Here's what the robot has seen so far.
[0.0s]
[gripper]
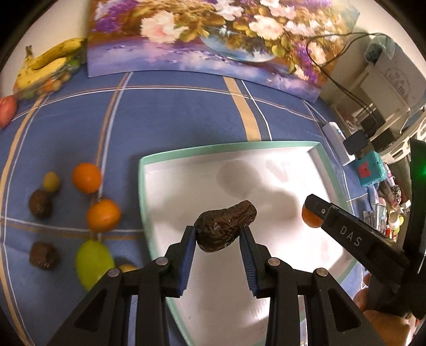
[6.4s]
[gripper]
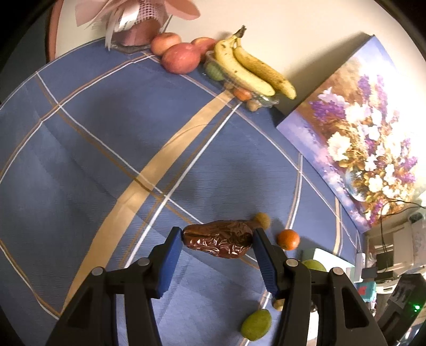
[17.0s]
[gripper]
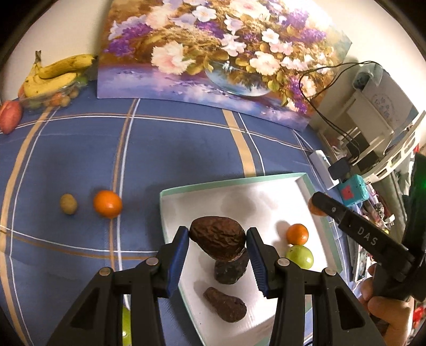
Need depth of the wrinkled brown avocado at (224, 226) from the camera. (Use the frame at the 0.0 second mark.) 0.120 meters
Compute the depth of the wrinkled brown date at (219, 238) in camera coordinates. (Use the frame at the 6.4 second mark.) 0.112 meters
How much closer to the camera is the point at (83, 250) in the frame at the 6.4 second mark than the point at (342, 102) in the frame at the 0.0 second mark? 0.317 meters
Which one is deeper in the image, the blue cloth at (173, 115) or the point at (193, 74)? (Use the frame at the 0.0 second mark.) The point at (193, 74)
